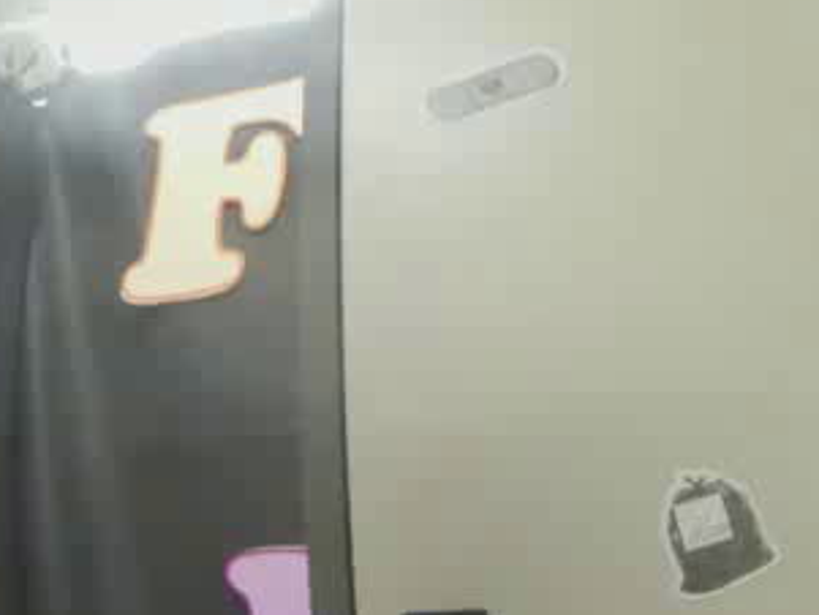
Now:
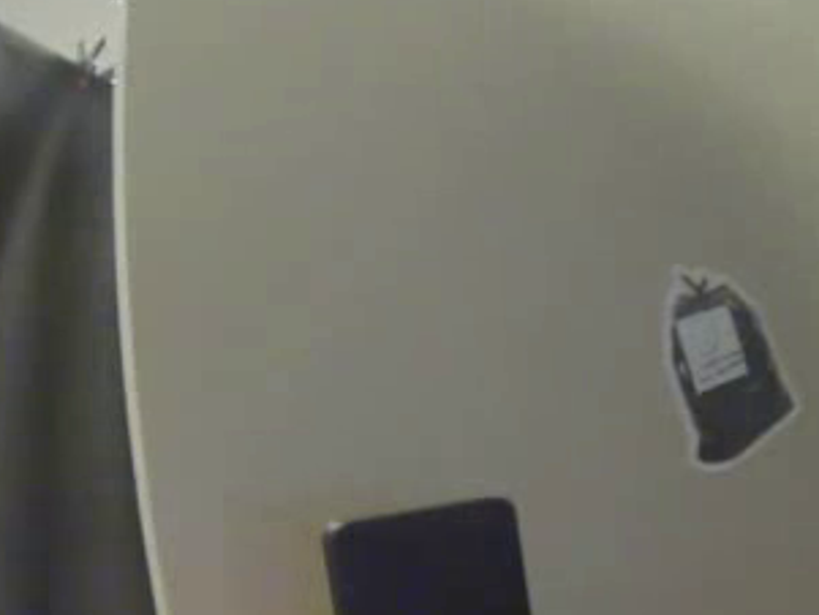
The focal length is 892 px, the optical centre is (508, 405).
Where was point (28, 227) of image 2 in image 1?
out of view
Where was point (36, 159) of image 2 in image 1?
out of view
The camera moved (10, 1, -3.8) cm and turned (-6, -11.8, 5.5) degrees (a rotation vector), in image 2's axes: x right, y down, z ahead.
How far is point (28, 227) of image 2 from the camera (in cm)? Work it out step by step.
In image 1: out of view, so can't triangulate
Depth by eye: about 99.7 cm
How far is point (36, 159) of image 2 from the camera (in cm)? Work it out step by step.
In image 1: out of view, so can't triangulate
Depth by eye: about 102.0 cm
